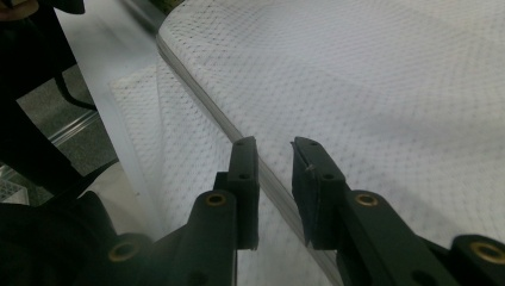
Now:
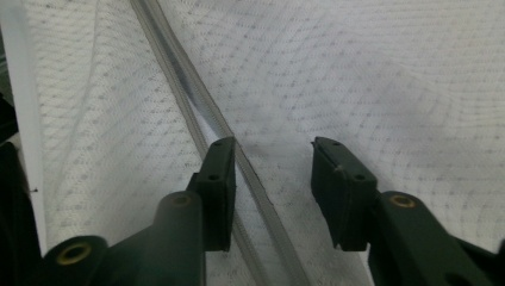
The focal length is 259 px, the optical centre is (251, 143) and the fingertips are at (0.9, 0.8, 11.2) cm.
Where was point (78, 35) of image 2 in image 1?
[147, 101]
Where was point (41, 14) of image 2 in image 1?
[122, 94]
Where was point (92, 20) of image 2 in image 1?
[154, 90]
